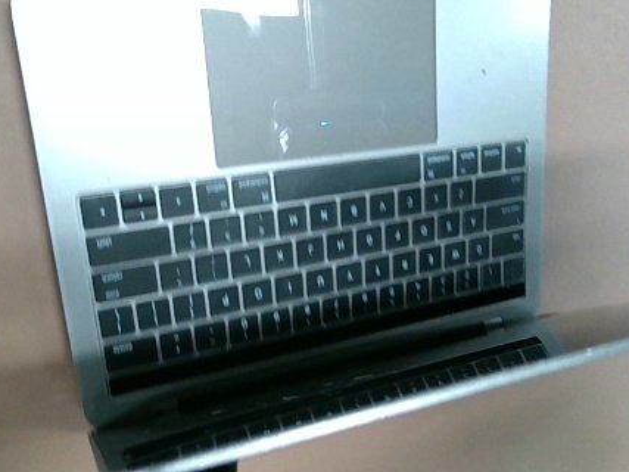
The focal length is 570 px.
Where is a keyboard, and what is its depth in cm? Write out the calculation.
Position in the image: (227, 270)
Opposite edges: (301, 168), (327, 341)
Span in the image = √((327 - 301)² + (341 - 168)²) = 175 px
Physical span ≈ 10.0 cm
Distance from the camera = focal length · physical span / span in the image = 570 · 10.0 / 175 = 32.6 cm
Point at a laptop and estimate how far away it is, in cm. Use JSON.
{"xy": [292, 171], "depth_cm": 30.1}
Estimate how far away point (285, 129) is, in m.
0.295
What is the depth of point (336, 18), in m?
0.293
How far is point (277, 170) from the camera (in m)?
0.298
